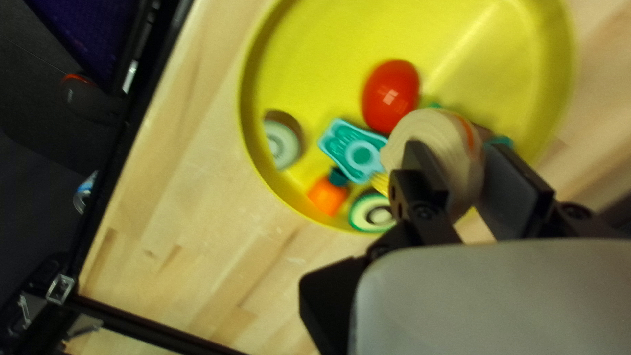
Give the 3D distance separating the carrot at (x=327, y=194) and the plate at (x=315, y=72). No need to be exact. Answer: About 102 mm.
Give the 3D distance separating point (x=515, y=49) and point (x=223, y=319). No need to be exact. Answer: About 447 mm.
Give the 3D distance separating point (x=63, y=34) and point (x=111, y=118). No need to be exact. Answer: About 269 mm.
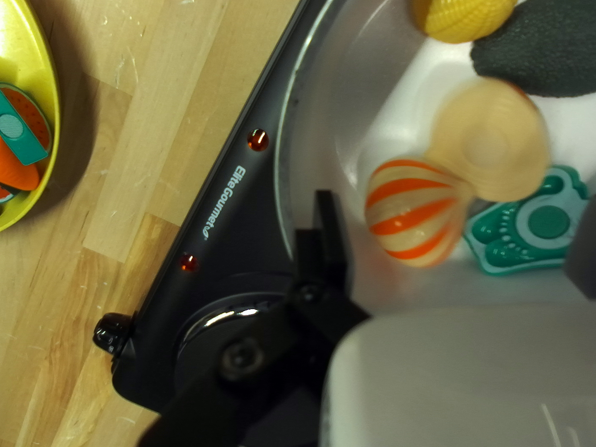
Give the 3D distance separating point (x=486, y=191) and the pot at (x=328, y=107). No need to be exact. Answer: About 79 mm.
Give the 3D distance separating point (x=258, y=292) and point (x=370, y=410). No need to be exact. Answer: About 229 mm.
Give the 3D distance separating point (x=143, y=37) and point (x=100, y=104). No need to be exact. Answer: About 55 mm.
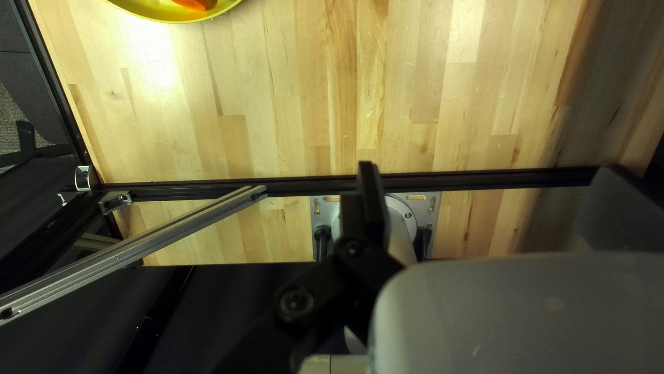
Give the 3D distance separating the black frame rail at (x=484, y=181) and point (x=611, y=89). No need to be exact. Answer: About 184 mm.
Give the 3D distance separating point (x=389, y=33) and point (x=25, y=292). No need to be exact. Answer: About 441 mm.
Give the 3D distance separating point (x=592, y=113) and the grey metal brace at (x=138, y=244). No need to be exact. Answer: About 565 mm.
